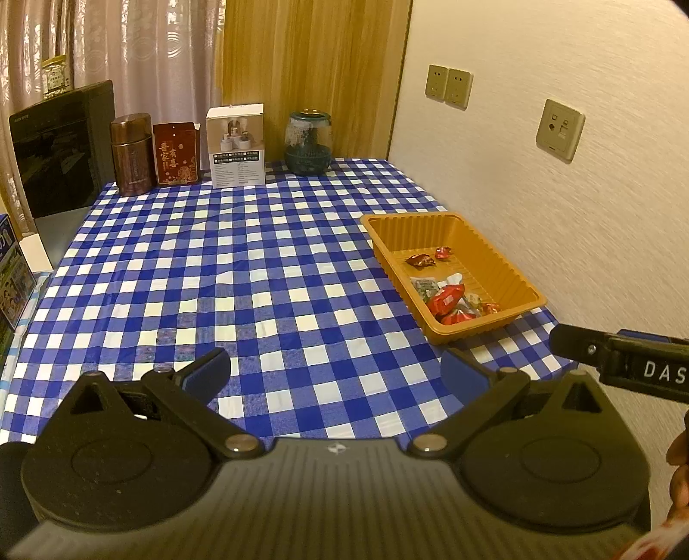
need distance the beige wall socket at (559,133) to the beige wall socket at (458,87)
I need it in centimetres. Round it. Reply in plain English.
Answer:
The beige wall socket at (559,133) and the beige wall socket at (458,87) sit about 30 cm from each other.
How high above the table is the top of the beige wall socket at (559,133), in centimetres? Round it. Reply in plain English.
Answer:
The top of the beige wall socket at (559,133) is 33 cm above the table.
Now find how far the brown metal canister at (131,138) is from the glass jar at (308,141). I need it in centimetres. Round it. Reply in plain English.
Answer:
The distance of the glass jar at (308,141) from the brown metal canister at (131,138) is about 45 cm.
